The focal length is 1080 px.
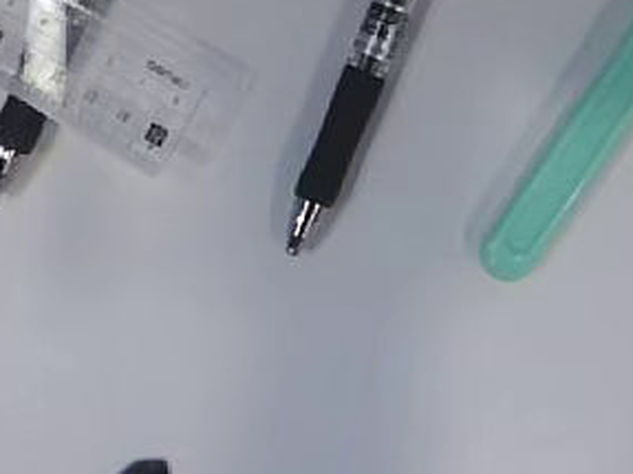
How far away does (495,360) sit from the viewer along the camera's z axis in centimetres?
29.9

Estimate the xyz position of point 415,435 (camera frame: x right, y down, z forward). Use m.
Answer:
(0.028, 0.056, 0.304)

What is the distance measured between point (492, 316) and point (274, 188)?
2.78 inches

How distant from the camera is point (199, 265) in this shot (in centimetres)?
31.0

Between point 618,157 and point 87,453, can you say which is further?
point 87,453

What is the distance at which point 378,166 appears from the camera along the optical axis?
30.0 cm

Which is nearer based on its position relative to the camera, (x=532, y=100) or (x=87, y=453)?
(x=532, y=100)

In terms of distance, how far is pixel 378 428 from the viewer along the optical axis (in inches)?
12.01

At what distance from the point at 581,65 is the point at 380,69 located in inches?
2.15

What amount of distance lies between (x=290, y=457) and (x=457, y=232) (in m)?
0.08

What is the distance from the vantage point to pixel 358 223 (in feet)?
0.99

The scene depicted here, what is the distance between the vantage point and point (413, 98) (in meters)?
0.30

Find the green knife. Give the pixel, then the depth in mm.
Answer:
(631, 73), 280 mm

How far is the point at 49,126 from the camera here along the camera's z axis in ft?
1.03

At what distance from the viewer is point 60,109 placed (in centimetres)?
30.2

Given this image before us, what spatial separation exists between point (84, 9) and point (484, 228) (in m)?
0.12

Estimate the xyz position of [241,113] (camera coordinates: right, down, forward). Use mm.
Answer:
(-20, -34, 305)

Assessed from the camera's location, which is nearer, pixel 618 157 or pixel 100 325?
pixel 618 157
